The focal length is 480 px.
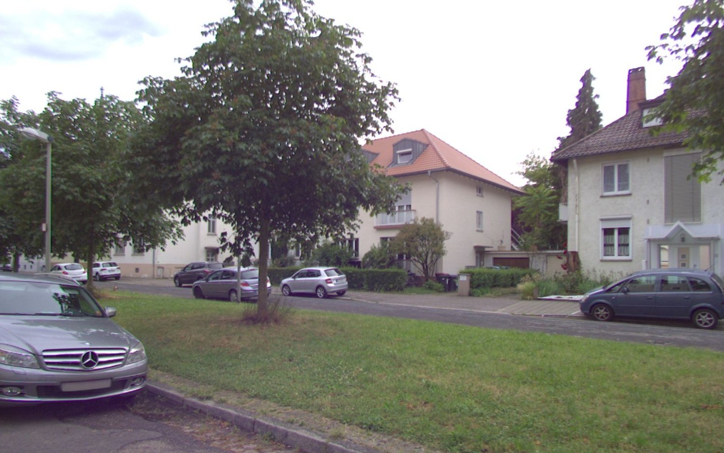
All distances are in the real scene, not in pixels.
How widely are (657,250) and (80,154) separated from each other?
23.8 meters

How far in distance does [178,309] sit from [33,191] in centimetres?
756

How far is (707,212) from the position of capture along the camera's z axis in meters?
21.3

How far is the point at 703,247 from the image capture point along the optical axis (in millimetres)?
21389

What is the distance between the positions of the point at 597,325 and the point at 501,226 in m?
21.1

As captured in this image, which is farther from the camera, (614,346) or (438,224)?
(438,224)

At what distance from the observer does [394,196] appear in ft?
35.7

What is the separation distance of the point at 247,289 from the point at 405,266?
1310 centimetres

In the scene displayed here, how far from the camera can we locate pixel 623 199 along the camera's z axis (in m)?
23.2

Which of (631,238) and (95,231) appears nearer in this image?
(95,231)

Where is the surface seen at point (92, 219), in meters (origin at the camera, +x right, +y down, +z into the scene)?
(-10.20, -0.27, 17.35)

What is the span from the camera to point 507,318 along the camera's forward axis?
17.0m

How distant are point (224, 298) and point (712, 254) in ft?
67.1

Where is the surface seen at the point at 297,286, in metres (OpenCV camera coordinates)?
(-3.29, 2.97, 23.96)

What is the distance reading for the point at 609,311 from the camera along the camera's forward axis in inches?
622

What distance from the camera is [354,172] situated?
9.95 meters

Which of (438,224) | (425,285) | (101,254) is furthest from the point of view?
(438,224)

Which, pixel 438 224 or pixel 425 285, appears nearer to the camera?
pixel 425 285

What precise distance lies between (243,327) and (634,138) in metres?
20.5

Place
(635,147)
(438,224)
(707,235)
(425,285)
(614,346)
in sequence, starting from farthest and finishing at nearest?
(438,224)
(425,285)
(635,147)
(707,235)
(614,346)

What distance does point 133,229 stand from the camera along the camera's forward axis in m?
18.1

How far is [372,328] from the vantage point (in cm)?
1088

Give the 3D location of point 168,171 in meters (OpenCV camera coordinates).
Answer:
(-3.78, -1.05, 9.10)
